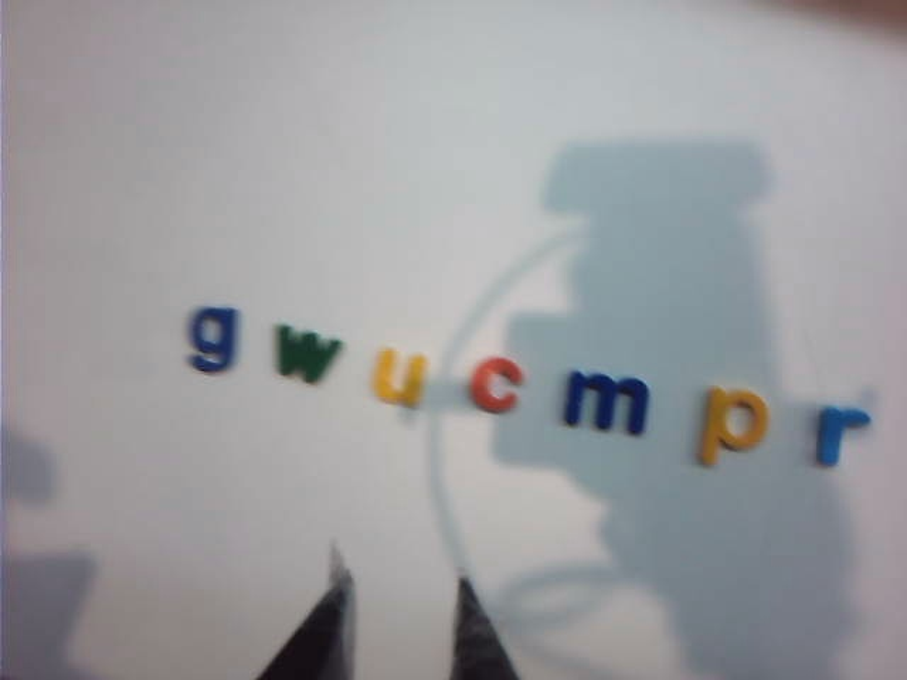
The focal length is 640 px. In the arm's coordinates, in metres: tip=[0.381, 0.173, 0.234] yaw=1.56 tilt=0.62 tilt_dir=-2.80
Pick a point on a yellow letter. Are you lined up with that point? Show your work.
Yellow letter: at (723, 400)
Going straight down, the gripper lands at: (551, 437)
Gap right in the image ≈ 0.070 m
Gap up in the image ≈ 0.019 m
Image right, in the arm's axes = (cos(yaw), sin(yaw)) = (cos(1.56), sin(1.56)) = (0.011, 1.000)
Image up, in the arm's axes = (-sin(yaw), cos(yaw)) = (-1.000, 0.011)
Move = gap right · image right + gap up · image up = 0.070 · (0.011, 1.000) + 0.019 · (-1.000, 0.011) = (-0.018, 0.070) m
New position = tip + move = (0.381, 0.173) + (-0.018, 0.070) = (0.363, 0.243) m
Distance to move = √((-0.018)² + 0.070²) = 0.072 m
Lined up (within 0.02 m)? 0.072 ≥ 0.02, so no
